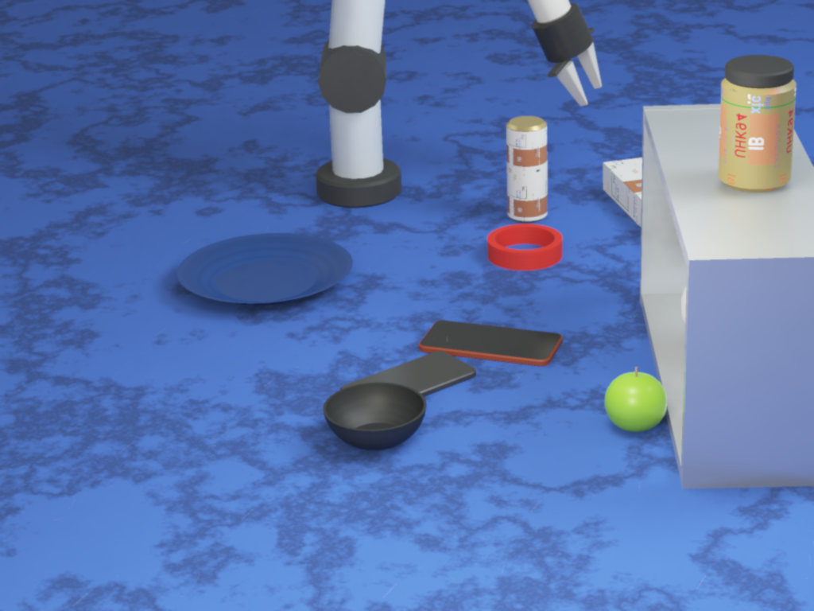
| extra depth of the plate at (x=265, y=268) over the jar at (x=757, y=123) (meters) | 0.5 |
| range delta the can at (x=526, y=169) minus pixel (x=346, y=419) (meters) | 0.5 |
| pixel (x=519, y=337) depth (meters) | 2.1 |
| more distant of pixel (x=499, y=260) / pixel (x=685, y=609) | pixel (x=499, y=260) |
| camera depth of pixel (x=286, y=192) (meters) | 2.6 |
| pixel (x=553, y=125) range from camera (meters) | 2.8 |
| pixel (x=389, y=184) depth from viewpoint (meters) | 2.5 |
